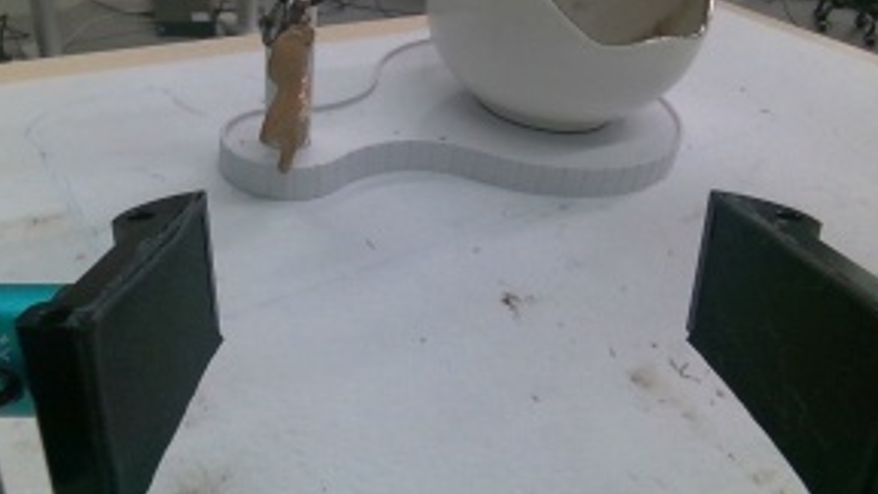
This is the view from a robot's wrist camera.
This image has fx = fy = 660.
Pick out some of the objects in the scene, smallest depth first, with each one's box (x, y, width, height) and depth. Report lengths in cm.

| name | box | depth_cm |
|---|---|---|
| brown wooden figurine | [259, 24, 55, 150] | 26.2 |
| gray curved tray | [220, 46, 460, 155] | 32.1 |

